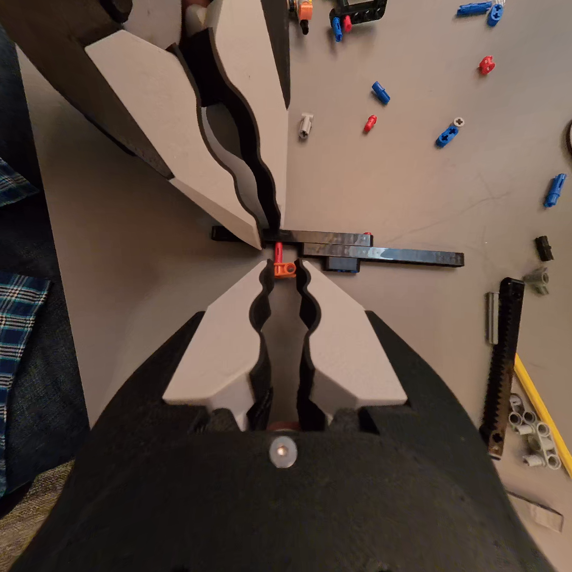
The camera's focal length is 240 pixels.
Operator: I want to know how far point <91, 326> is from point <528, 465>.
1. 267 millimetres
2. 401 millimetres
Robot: 1
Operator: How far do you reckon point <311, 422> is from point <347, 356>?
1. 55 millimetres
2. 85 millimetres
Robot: 2
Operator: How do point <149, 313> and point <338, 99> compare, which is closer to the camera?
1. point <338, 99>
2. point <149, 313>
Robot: 2
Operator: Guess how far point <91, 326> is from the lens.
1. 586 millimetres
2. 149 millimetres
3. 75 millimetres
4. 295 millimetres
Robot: 2
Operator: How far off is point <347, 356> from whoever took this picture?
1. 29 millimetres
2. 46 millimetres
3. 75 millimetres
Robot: 3
